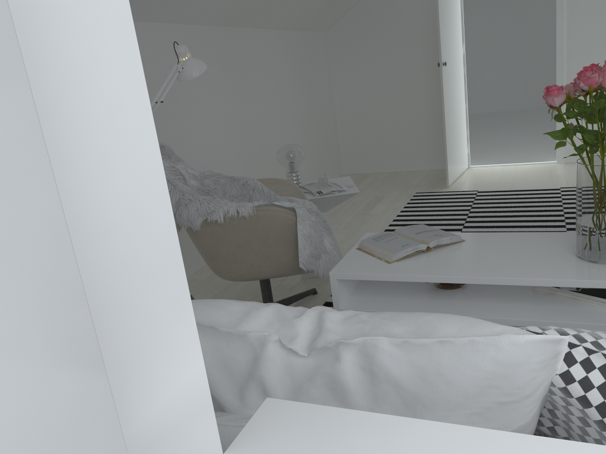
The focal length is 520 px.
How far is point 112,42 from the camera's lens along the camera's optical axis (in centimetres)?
29

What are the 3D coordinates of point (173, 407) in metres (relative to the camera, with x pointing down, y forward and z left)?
(0.12, 0.34, 0.08)

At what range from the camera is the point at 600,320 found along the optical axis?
5.09 ft

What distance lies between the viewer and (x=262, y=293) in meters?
2.69

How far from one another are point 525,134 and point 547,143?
92cm

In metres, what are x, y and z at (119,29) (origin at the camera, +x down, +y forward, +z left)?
(-0.11, 0.30, 0.10)

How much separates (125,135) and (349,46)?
233 inches

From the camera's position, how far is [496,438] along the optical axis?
0.37 meters

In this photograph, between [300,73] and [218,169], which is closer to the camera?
[218,169]

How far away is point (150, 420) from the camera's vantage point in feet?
1.04

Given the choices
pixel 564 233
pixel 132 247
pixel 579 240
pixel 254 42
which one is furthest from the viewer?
pixel 254 42

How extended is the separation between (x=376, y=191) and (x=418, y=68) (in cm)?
150

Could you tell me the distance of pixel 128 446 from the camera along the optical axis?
30 cm

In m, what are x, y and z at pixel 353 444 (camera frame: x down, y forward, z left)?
(0.16, 0.38, -0.04)

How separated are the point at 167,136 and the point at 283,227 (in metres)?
1.46

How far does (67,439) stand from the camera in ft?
0.60

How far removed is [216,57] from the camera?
152 inches

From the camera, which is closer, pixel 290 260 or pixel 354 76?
pixel 290 260

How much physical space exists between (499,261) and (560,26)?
4.24 metres

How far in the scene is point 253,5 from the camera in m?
3.96

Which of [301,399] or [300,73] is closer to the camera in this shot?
[301,399]

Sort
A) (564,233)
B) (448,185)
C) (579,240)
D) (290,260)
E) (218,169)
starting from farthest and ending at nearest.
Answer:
1. (448,185)
2. (218,169)
3. (290,260)
4. (564,233)
5. (579,240)

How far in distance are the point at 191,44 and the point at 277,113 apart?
1.30m
